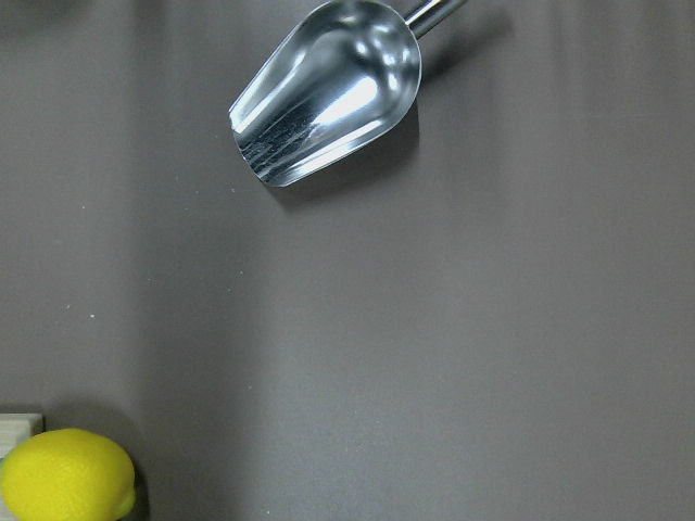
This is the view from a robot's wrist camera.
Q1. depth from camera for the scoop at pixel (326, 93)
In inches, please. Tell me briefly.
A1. I'd say 13.7 inches.

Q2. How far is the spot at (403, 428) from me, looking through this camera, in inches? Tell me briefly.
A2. Somewhere near 14.8 inches.

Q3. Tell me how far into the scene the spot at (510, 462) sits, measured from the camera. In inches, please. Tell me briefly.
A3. Looks like 14.7 inches.

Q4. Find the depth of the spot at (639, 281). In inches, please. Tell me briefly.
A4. The depth is 14.7 inches.

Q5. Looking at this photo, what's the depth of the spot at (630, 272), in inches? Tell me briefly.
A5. Roughly 14.7 inches.

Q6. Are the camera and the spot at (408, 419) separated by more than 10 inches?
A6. yes

